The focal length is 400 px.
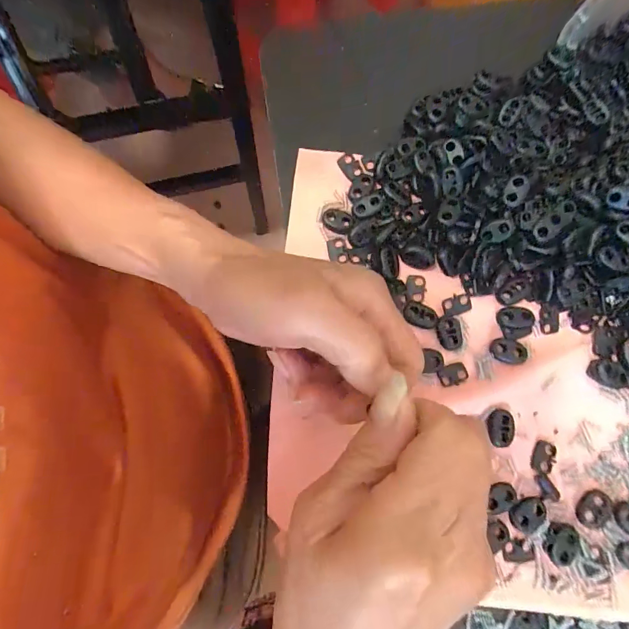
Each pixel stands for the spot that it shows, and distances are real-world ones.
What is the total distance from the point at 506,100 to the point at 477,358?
0.602 ft

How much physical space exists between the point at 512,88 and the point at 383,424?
26.8cm

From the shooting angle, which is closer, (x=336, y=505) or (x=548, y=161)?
(x=336, y=505)

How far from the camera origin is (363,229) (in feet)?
0.850

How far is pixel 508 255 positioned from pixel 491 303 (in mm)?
32

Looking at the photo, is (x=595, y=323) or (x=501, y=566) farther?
(x=595, y=323)

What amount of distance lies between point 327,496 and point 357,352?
0.178 feet

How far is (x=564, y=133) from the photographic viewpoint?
27.2cm

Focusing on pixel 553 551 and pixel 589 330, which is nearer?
pixel 553 551

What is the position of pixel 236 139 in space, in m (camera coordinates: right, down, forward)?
(-0.050, -0.112, 0.254)

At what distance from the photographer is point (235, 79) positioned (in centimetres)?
19.2

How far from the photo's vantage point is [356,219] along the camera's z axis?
26.3cm

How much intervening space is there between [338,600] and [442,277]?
0.190 metres

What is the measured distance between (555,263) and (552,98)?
0.418ft

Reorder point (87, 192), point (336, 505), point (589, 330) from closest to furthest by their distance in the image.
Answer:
point (336, 505) < point (87, 192) < point (589, 330)

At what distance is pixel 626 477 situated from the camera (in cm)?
23.5

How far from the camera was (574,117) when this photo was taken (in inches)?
10.91

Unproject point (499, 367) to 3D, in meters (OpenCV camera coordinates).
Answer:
(0.114, 0.032, 0.249)

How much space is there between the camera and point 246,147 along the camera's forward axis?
26.2 centimetres

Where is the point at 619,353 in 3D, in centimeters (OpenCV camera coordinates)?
(18.3, 2.3, 24.3)

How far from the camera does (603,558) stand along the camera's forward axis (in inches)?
8.93

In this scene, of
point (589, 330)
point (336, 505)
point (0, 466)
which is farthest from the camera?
point (589, 330)

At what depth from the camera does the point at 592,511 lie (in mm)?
233
